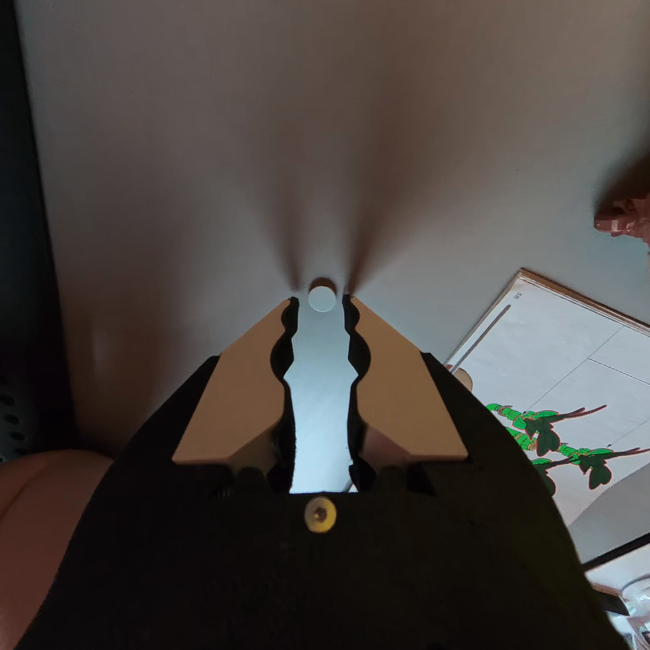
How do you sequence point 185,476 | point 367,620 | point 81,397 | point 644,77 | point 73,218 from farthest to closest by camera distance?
point 81,397
point 73,218
point 644,77
point 185,476
point 367,620

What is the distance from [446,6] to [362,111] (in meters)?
0.040

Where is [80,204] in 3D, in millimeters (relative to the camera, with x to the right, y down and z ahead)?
(-127, -63, 142)

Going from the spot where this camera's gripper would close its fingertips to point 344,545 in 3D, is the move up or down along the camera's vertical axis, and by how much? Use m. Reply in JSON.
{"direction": "down", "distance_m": 0.051}

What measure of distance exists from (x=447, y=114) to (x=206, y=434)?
0.146 meters

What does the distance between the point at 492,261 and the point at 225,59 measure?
0.148 m

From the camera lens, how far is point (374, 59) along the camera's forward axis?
0.345 ft

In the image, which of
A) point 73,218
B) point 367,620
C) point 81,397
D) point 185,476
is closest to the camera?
point 367,620

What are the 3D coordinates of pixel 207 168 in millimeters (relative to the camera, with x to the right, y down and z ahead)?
(-56, -74, 129)

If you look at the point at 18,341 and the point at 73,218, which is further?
the point at 18,341

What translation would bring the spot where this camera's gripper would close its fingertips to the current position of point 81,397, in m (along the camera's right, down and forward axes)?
(-0.191, 0.071, 0.063)

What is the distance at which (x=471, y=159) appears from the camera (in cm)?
11.9

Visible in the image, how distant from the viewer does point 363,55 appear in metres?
0.105

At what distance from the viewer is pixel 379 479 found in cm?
5.9

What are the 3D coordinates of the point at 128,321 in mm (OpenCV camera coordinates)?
(-127, -2, 176)

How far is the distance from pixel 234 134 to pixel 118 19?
5.4 centimetres

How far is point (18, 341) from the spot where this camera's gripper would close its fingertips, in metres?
0.190

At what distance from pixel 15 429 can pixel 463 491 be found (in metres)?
0.310

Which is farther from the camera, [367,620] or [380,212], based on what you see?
[380,212]

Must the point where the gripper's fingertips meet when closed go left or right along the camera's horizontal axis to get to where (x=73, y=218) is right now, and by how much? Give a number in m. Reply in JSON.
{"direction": "left", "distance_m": 0.133}

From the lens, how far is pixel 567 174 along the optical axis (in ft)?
0.388

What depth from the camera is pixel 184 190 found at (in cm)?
13.4

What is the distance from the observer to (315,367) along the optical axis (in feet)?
0.597

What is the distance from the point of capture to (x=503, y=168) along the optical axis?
0.119 m

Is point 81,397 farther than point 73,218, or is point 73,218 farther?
point 81,397

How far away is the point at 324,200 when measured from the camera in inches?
5.19

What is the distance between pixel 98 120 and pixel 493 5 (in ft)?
0.539
